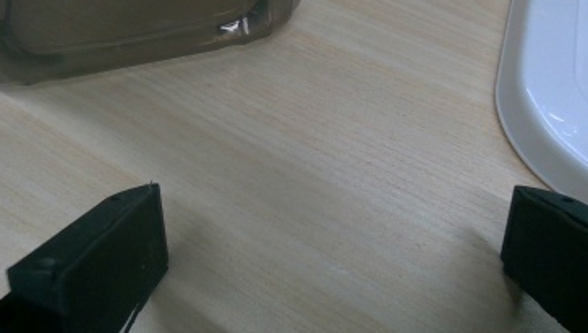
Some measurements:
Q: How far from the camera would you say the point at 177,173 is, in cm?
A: Estimated at 11.0 cm.
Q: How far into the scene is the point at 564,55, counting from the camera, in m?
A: Maybe 0.112 m.
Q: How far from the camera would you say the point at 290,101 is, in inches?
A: Depth: 4.8 in.
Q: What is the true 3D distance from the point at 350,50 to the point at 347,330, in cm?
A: Somewhere around 9.7 cm.
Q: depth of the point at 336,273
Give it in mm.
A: 95 mm.
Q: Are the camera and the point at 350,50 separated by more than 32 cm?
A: No.
